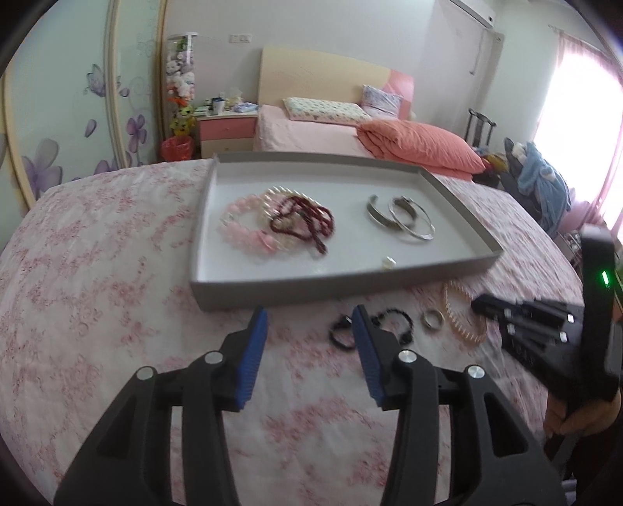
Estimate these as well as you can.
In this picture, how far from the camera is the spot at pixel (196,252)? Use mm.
162
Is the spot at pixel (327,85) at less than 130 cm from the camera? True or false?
False.
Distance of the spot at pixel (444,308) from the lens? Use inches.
7.7
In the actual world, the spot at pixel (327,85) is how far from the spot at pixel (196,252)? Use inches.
85.5
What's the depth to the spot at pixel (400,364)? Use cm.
7.0
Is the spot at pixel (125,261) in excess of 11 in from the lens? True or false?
False.
